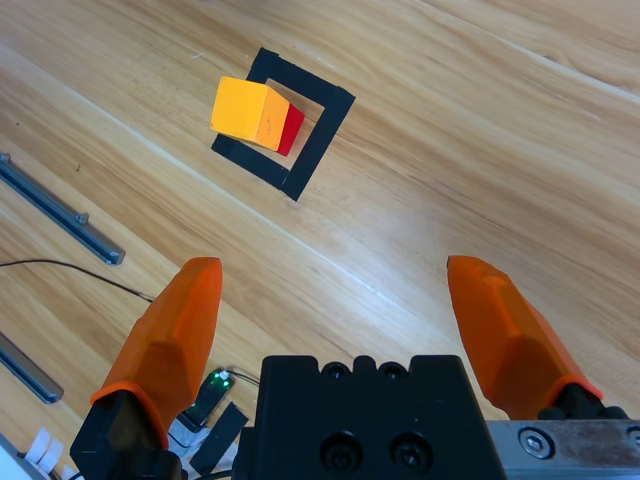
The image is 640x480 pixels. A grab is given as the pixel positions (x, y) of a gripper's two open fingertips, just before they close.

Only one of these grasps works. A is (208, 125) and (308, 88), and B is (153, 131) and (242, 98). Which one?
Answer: A

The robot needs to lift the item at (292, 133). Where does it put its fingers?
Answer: [[253, 156], [267, 82]]

